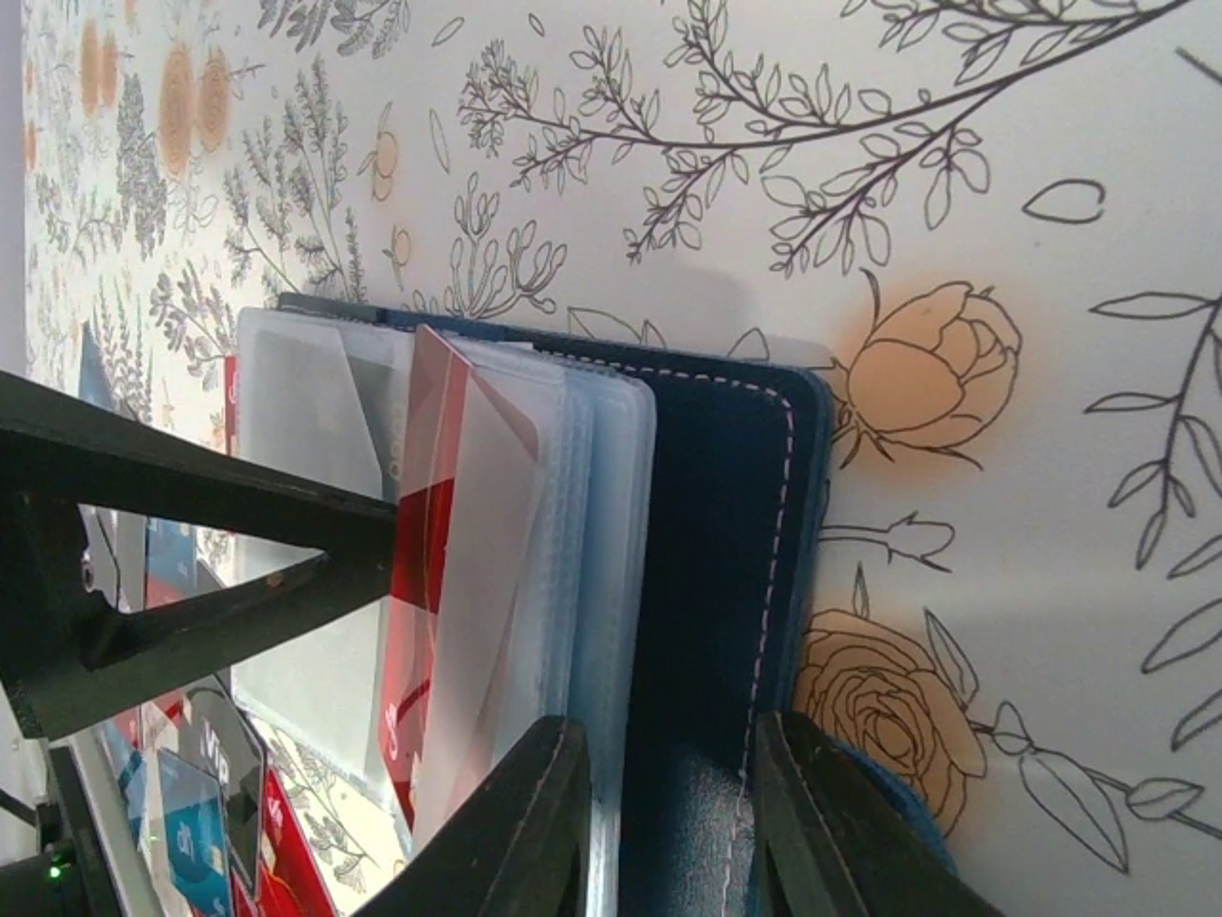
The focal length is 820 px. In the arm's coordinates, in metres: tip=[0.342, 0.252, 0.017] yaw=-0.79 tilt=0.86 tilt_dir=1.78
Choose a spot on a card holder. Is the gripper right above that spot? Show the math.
Card holder: at (739, 447)
Going straight down, the gripper lands at: (715, 745)
Gap right in the image ≈ 0.003 m
Gap up in the image ≈ 0.036 m
Image right, in the arm's axes = (cos(yaw), sin(yaw)) = (cos(-0.79), sin(-0.79)) = (0.704, -0.710)
Image up, in the arm's axes = (-sin(yaw), cos(yaw)) = (0.710, 0.704)
Move = gap right * image right + gap up * image up = 0.003 * (0.704, -0.710) + 0.036 * (0.710, 0.704) = (0.028, 0.023) m
Target = tip + move = (0.342, 0.252) + (0.028, 0.023) = (0.370, 0.275) m
Length of the move = sqrt(0.028^2 + 0.023^2) = 0.036 m
Lined up (within 0.02 m)? 0.036 >= 0.02, so no
